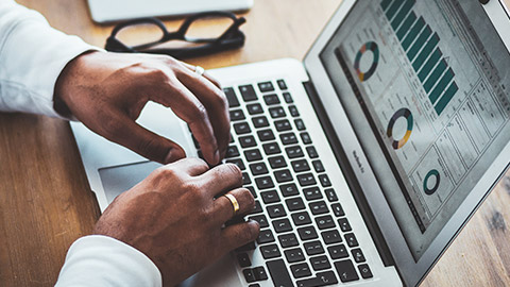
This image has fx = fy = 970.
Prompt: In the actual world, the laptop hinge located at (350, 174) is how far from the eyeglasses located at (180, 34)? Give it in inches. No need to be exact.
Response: 9 inches

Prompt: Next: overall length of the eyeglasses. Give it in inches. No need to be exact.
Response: 6 inches

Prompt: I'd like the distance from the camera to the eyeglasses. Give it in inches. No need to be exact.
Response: 39 inches

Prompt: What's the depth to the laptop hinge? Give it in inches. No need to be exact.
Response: 35 inches

